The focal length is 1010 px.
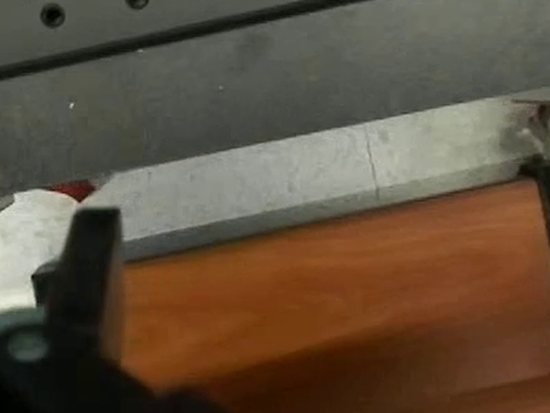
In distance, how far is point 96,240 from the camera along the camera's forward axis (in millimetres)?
143

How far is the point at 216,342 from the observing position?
93.6 cm

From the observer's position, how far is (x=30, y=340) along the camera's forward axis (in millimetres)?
115

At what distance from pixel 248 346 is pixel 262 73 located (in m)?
0.655

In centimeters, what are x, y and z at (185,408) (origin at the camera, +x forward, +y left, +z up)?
(9.9, 0.9, -1.9)

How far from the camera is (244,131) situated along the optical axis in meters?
0.310

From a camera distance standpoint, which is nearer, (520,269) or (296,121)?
(296,121)

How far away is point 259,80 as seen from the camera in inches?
11.99

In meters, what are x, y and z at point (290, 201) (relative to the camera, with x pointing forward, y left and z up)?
(1.077, -0.015, 0.007)

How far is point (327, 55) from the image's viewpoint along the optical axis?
304 mm

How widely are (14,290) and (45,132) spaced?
795mm

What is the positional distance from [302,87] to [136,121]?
2.04 inches

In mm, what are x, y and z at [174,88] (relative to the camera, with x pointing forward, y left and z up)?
(303, 31, 36)

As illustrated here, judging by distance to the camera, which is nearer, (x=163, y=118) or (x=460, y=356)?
(x=163, y=118)

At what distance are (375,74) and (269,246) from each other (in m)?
0.630

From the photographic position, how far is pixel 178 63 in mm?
301

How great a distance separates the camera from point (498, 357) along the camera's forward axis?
0.946m

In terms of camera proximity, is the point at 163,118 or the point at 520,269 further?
the point at 520,269

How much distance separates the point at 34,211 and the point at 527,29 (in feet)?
2.692

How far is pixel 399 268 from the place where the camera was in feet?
3.062

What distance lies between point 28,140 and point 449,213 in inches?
26.31
